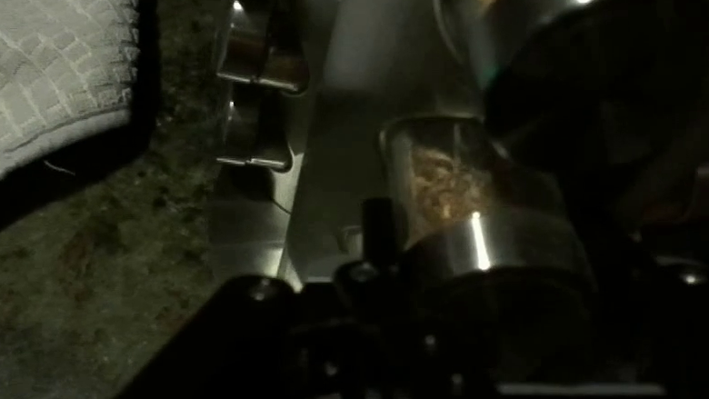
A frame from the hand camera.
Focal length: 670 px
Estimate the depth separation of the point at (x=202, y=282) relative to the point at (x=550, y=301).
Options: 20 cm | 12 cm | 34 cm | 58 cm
20 cm
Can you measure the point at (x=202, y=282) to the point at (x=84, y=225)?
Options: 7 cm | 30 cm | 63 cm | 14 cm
7 cm
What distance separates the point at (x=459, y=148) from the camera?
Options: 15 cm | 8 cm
15 cm
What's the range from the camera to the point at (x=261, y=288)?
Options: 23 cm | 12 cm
12 cm
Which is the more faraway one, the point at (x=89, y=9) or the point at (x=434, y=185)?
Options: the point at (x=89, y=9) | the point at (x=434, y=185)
the point at (x=89, y=9)
